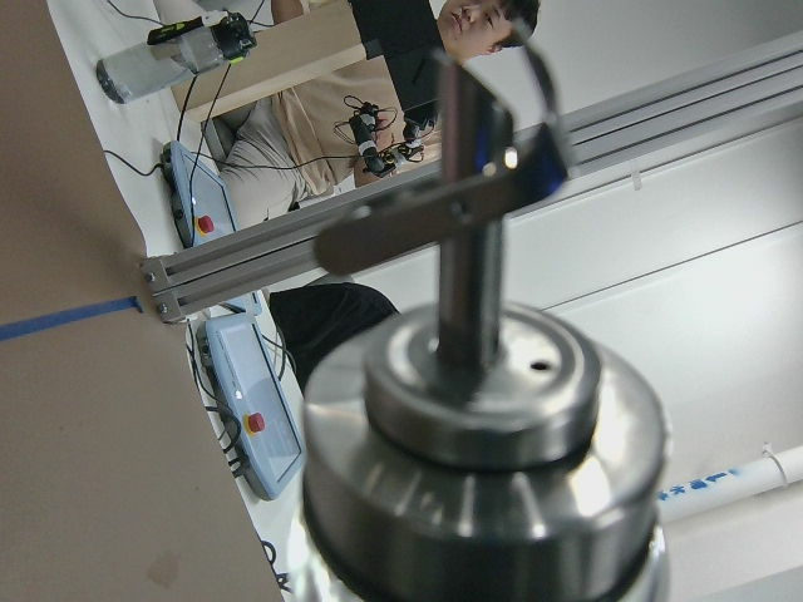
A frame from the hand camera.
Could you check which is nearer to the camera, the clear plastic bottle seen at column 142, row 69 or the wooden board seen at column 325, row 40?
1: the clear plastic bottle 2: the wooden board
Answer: 1
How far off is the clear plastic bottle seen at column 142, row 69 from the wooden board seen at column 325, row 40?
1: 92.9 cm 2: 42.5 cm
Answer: 2
